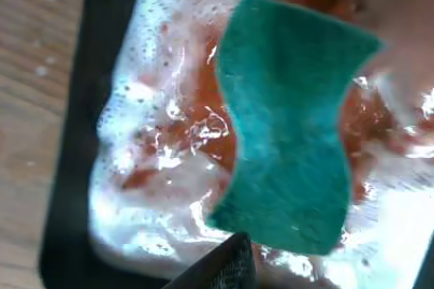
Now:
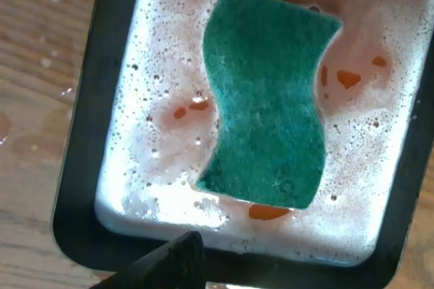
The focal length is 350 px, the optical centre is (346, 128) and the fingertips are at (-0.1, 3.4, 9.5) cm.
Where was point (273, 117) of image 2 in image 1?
[295, 153]
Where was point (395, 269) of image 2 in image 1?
out of view
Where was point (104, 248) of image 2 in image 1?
[102, 282]
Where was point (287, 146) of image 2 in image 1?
[309, 185]
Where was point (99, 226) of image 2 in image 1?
[95, 258]
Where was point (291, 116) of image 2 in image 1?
[315, 149]
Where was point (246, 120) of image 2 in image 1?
[265, 153]
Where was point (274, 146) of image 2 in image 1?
[295, 186]
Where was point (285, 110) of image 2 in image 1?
[308, 143]
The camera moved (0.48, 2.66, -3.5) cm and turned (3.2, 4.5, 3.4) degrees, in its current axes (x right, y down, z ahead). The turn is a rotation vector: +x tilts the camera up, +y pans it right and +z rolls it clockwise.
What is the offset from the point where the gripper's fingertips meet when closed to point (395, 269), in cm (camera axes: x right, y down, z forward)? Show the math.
Same point in image 1: out of view, so can't triangulate
Depth ≈ 22.3 cm
Right of the camera = (x - centre x) × depth / focal length = (395 - 346) × 22.3 / 350 = 3.1 cm
Down from the camera = (y - centre y) × depth / focal length = (269 - 128) × 22.3 / 350 = 9.0 cm
Offset = (right, down, depth) - fingertips = (3.1, 9.0, 22.3) - (-0.1, 3.4, 9.5) = (3.2, 5.6, 12.8) cm
Between the fingers? no
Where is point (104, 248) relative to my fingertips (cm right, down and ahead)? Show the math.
Same point in image 1: (102, 282)
Lens distortion: small
Corrected for the turn = (102, 282) rotated by (-3.2, -4.5, -3.4) degrees = (62, 333)
Disparity in y = 333 - 248 = 85 px
Pixels from centre = 333 - 128 = 205 px
Depth = (focal length × move down - pixels from centre × move ahead) / disparity = (350 × 2.66 - 205 × (-3.5)) / 85 = (931 - (-717.5)) / 85 = 1648.5 / 85 = 19.4 cm
Right of the camera ≈ -13.6 cm
Down from the camera ≈ 6.8 cm
Offset = (right, down, depth) - fingertips = (-13.6, 6.8, 19.4) - (-0.1, 3.4, 9.5) = (-13.5, 3.4, 9.9) cm
Between the fingers? no
